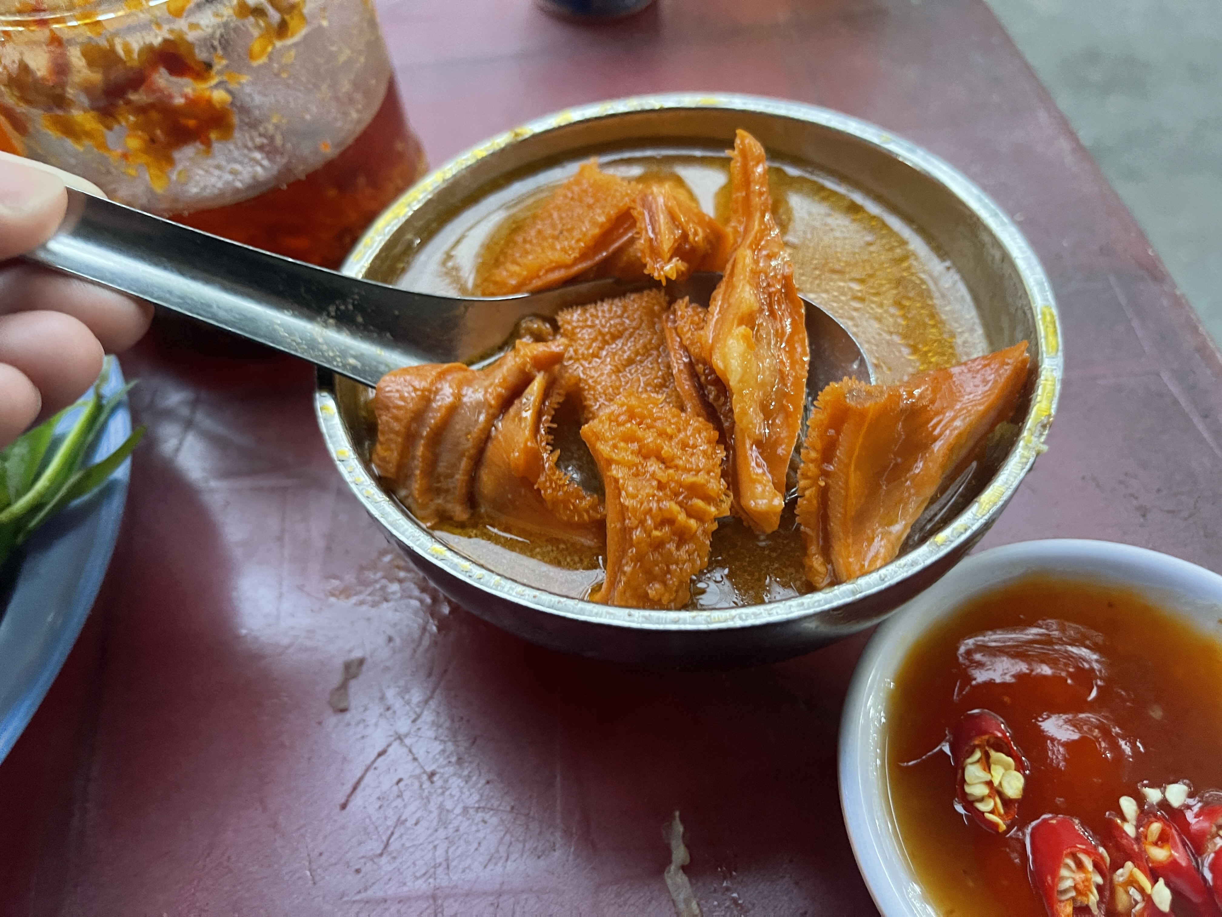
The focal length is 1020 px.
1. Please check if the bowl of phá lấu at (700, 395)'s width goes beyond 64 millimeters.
Yes.
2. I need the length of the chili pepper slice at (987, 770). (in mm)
Approximately 18 millimeters.
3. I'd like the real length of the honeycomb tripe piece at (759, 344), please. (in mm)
Approximately 64 millimeters.
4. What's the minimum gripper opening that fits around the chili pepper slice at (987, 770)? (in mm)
Approximately 11 millimeters.
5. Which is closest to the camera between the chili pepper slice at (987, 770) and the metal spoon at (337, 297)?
The chili pepper slice.
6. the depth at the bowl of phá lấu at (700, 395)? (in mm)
Approximately 164 millimeters.
